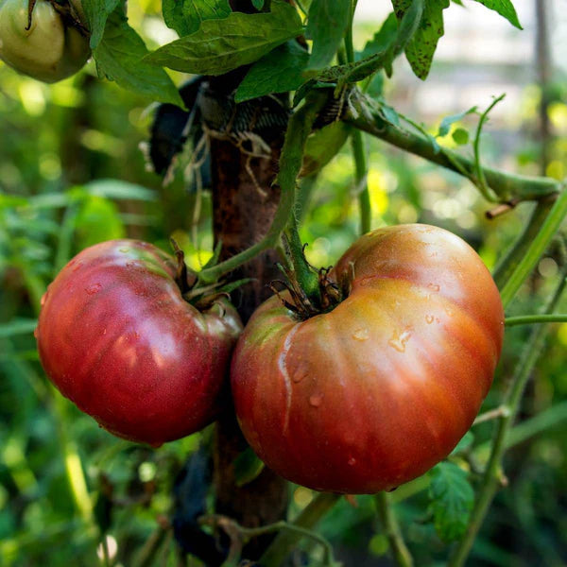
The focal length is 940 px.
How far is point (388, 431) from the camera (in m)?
0.282
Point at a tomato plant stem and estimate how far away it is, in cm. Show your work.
Location: (447, 157)
Edges: (347, 113), (558, 191)
Size in pixels = sqrt((558 - 347)^2 + (191 - 113)^2) = 225 px
Physical size: about 8.9 cm
Depth = focal length * physical size / size in pixels = 940 * 8.9 / 225 = 37.2 cm
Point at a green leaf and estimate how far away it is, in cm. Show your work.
Location: (131, 62)
Edges: (104, 32), (180, 106)
Size in pixels = sqrt((180 - 104)^2 + (106 - 32)^2) = 106 px
Physical size: about 3.6 cm
Depth = focal length * physical size / size in pixels = 940 * 3.6 / 106 = 31.9 cm
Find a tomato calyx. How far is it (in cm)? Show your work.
Location: (197, 287)
Edges: (170, 241), (229, 299)
Size in pixels = sqrt((229 - 170)^2 + (299 - 241)^2) = 83 px
Physical size: about 3.0 cm
Depth = focal length * physical size / size in pixels = 940 * 3.0 / 83 = 34.0 cm
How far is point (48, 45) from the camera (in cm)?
33.2
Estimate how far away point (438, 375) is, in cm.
28.5
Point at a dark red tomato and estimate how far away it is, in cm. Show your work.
Location: (373, 365)
Edges: (266, 461), (483, 265)
Size in pixels = sqrt((483 - 266)^2 + (461 - 265)^2) = 292 px
Physical size: about 9.1 cm
Depth = focal length * physical size / size in pixels = 940 * 9.1 / 292 = 29.3 cm
